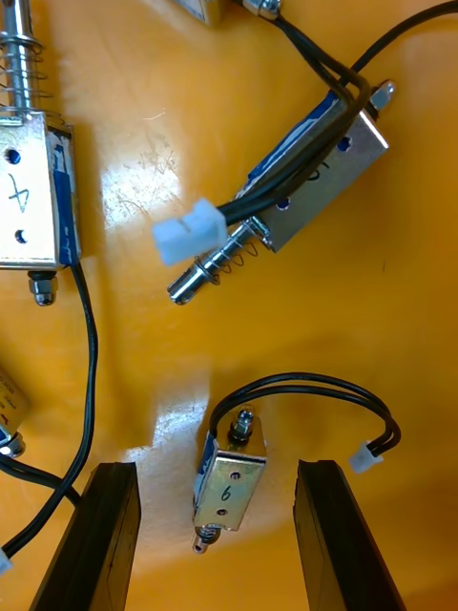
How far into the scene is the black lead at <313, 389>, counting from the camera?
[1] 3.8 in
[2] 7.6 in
[1]
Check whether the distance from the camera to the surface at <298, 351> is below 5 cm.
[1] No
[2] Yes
[1]
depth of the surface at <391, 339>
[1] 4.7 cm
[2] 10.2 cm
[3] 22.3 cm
[2]
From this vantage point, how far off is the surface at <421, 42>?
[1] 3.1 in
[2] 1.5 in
[1]
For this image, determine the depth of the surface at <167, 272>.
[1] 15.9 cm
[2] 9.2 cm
[2]
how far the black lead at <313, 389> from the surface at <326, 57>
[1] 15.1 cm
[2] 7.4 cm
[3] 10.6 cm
[2]
